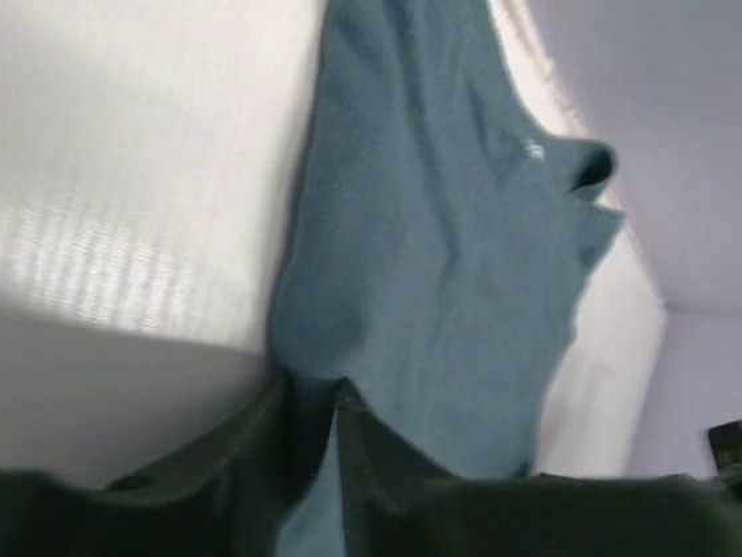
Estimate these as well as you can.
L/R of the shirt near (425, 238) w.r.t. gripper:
right
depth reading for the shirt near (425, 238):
0.18 meters
